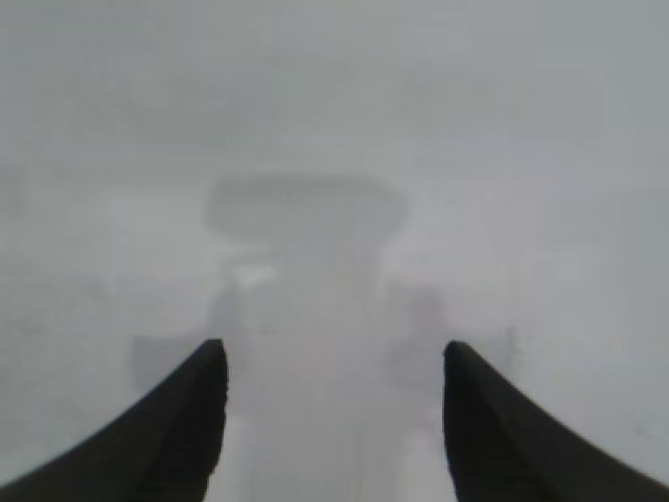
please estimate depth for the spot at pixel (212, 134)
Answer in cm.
26.6 cm
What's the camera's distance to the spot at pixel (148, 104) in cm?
26.5 cm
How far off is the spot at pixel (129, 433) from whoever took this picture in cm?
8.1 cm
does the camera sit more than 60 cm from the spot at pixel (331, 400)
Nope
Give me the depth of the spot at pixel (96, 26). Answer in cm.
26.6 cm
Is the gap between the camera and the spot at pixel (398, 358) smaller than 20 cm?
Nope
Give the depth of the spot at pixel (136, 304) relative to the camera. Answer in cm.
26.0 cm
